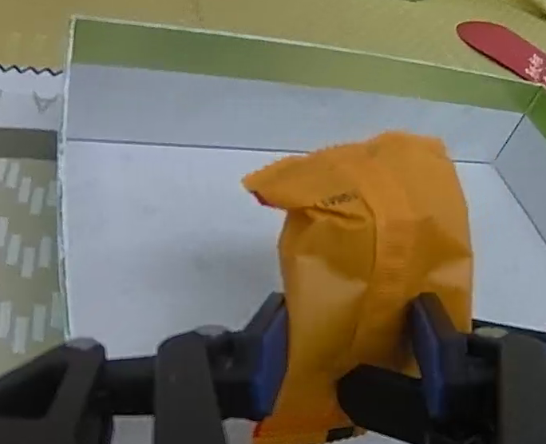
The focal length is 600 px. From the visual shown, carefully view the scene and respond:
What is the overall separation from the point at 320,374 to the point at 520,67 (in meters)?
0.47

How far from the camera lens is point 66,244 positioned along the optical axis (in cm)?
15.7

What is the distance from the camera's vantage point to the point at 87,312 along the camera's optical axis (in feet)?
0.72

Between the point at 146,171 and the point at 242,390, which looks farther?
the point at 146,171

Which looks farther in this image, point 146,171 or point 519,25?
point 519,25

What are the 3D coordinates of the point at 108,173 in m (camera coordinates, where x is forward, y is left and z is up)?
(0.271, 0.077, 0.021)

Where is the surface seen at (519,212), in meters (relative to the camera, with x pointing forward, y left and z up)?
(0.345, -0.151, 0.005)

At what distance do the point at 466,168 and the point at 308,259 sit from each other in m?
0.25

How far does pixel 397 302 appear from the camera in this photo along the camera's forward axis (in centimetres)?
14.6

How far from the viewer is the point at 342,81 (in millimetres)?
291

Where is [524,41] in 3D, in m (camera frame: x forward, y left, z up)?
(0.564, -0.261, 0.188)

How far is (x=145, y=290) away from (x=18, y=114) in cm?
12.1

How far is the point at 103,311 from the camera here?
0.727 feet

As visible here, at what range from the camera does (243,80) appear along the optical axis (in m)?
0.28

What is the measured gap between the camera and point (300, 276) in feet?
0.47

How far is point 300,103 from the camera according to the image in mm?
294

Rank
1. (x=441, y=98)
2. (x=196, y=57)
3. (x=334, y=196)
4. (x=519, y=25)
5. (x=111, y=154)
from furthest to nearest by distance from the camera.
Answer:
(x=519, y=25) → (x=441, y=98) → (x=111, y=154) → (x=196, y=57) → (x=334, y=196)

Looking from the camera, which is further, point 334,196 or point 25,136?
point 25,136

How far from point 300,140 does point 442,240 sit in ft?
0.57

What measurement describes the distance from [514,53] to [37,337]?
1.653 feet

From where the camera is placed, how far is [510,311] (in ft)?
0.94

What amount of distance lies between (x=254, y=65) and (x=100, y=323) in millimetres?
136

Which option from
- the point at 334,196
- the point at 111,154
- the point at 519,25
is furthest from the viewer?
the point at 519,25
